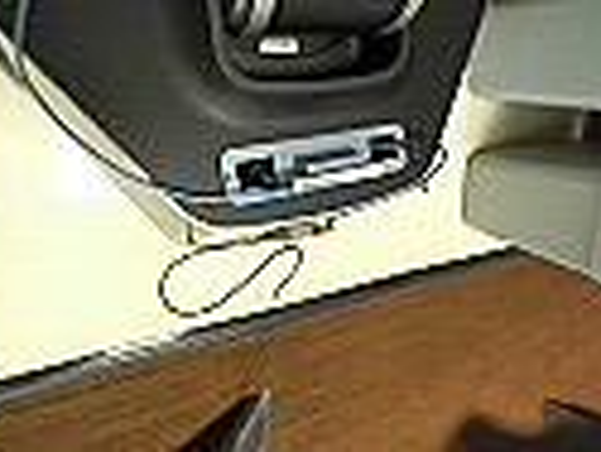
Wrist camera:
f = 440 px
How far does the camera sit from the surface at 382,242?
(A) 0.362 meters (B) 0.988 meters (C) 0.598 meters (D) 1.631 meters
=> B
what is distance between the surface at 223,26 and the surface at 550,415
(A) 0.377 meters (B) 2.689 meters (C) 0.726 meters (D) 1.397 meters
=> A
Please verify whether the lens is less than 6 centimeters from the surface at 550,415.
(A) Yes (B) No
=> B
